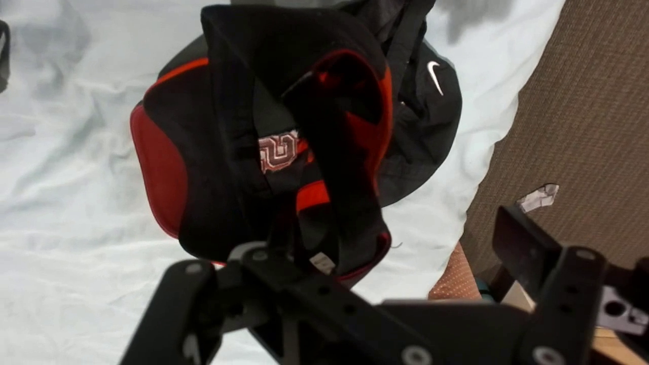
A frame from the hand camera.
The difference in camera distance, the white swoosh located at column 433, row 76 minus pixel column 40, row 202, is -110 millimetres.
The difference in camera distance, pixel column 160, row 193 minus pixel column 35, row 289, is -115 millimetres.
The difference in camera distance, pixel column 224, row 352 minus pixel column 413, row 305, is 502 millimetres.
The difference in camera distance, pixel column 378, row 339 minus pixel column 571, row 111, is -1183 millimetres.
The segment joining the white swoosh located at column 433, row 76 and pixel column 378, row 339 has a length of 276 millimetres.
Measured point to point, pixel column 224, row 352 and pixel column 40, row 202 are 346 millimetres apart.
